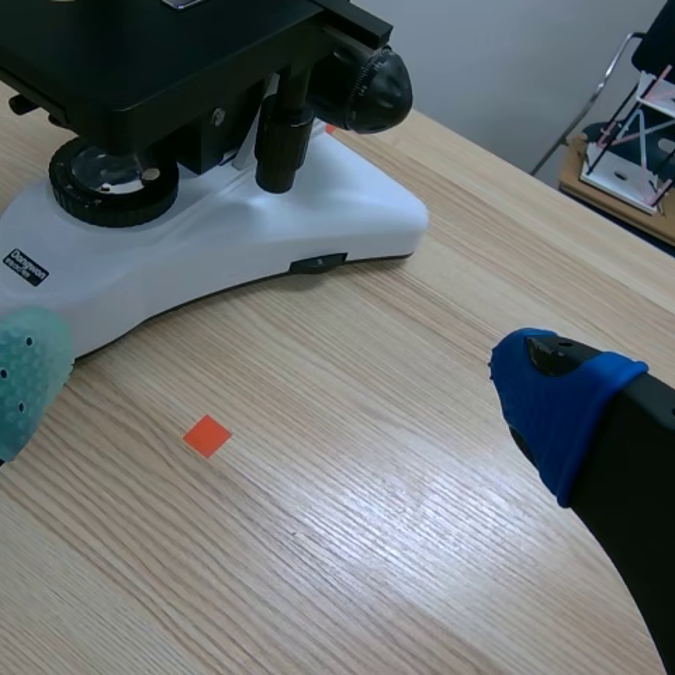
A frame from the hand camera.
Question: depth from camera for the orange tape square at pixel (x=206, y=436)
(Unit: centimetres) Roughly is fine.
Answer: The depth is 31 centimetres.

